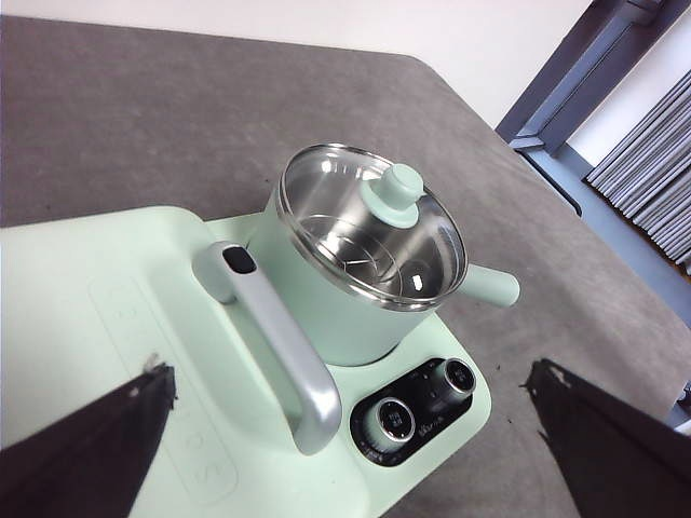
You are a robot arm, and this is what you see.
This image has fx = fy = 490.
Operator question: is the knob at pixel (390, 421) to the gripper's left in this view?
no
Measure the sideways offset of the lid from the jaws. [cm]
right by 0.5 cm
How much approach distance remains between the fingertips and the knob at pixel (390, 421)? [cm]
17.4 cm
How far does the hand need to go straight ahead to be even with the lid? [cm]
25.0 cm
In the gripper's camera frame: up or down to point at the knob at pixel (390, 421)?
down
